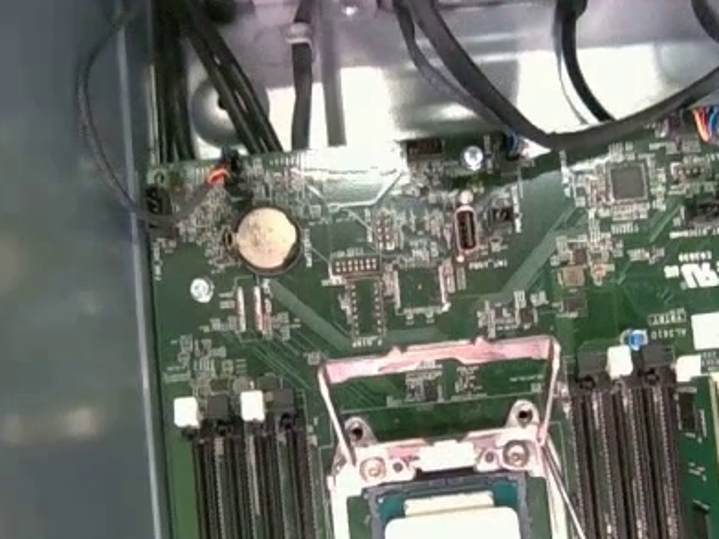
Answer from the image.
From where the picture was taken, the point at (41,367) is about 17.6 cm away.
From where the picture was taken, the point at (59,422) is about 18.1 cm away.
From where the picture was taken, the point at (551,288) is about 24.0 cm away.
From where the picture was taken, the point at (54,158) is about 19.9 cm away.
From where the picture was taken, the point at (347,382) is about 23.9 cm away.
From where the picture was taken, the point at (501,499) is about 22.5 cm away.
